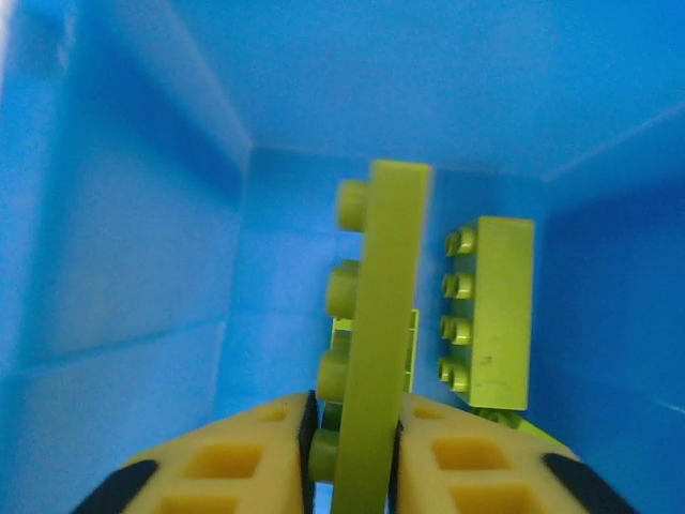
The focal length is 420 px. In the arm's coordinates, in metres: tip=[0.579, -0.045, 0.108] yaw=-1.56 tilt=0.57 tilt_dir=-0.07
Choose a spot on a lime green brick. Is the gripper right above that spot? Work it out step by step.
Lime green brick: pixel (385, 321)
Spot straight below the gripper: (350, 413)
Gap right in the image ≈ 0.005 m
Gap up in the image ≈ 0.021 m
Image right, in the arm's axes = (cos(yaw), sin(yaw)) = (cos(-1.56), sin(-1.56)) = (0.011, -1.000)
Image up, in the arm's axes = (-sin(yaw), cos(yaw)) = (1.000, 0.011)
Move = gap right × image right + gap up × image up = 0.005 × (0.011, -1.000) + 0.021 × (1.000, 0.011) = (0.021, -0.005) m
New position = tip + move = (0.579, -0.045) + (0.021, -0.005) = (0.600, -0.050) m
Distance to move = √(0.021² + (-0.005)²) = 0.022 m
Lined up (within 0.02 m)? 0.022 ≥ 0.02, so no
